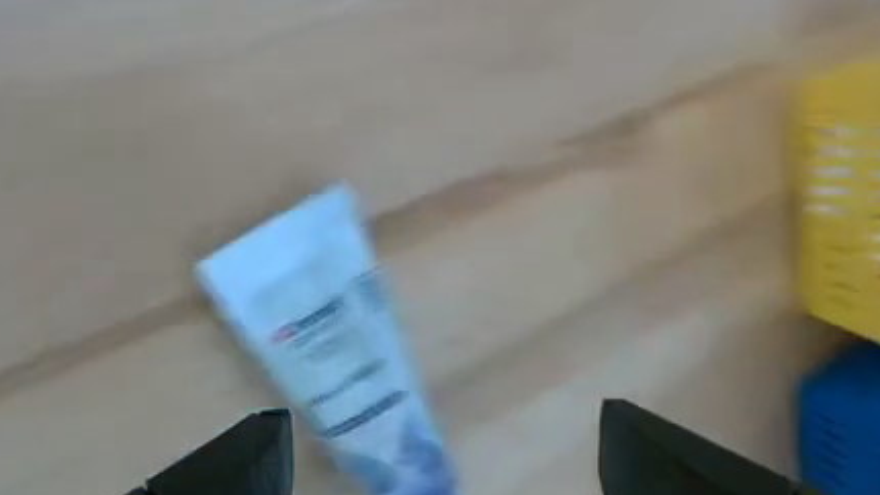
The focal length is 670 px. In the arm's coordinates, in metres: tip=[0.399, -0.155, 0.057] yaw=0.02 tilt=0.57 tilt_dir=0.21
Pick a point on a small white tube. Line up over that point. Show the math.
Small white tube: at (332, 367)
Going straight down, the gripper lands at: (319, 352)
Offset right in the picture ≈ 0.003 m
Offset up in the picture ≈ -0.003 m
Picture right, in the arm's axes = (cos(yaw), sin(yaw)) = (cos(0.02), sin(0.02)) = (1.000, 0.020)
Picture up, in the arm's axes = (-sin(yaw), cos(yaw)) = (-0.020, 1.000)
Move = offset right · picture right + offset up · picture up = 0.003 · (1.000, 0.020) + (-0.003) · (-0.020, 1.000) = (0.003, -0.003) m
Goal = tip + move = (0.399, -0.155) + (0.003, -0.003) = (0.402, -0.158) m
Length of the move = √(0.003² + (-0.003)²) = 0.004 m
Lined up before the move (within 0.02 m)? 0.004 < 0.02, so yes
